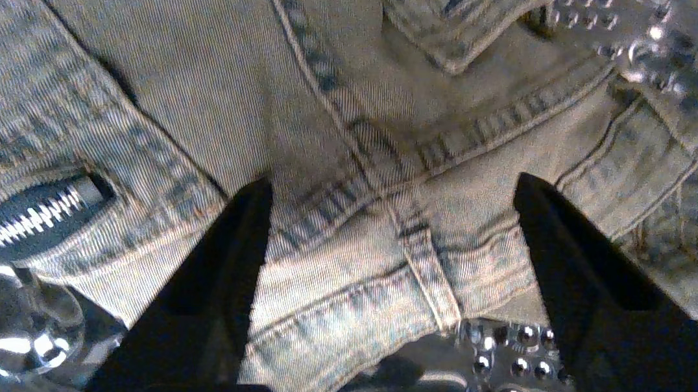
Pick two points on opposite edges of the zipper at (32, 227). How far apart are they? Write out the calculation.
Real size ≈ 1.7 cm
Edges: (19, 193), (41, 251)
Size in pixels = √((41 − 19)² + (251 − 193)²) = 62 px
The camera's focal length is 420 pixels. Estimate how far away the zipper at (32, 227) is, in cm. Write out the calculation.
Depth = focal length × real size / size in pixels = 420 × 1.7 / 62 = 11.5 cm
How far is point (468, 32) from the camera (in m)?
0.153
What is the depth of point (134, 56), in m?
0.113
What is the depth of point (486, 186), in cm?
15.0
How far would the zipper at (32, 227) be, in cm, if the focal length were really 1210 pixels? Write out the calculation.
Depth = focal length × real size / size in pixels = 1210 × 1.7 / 62 = 33.2 cm
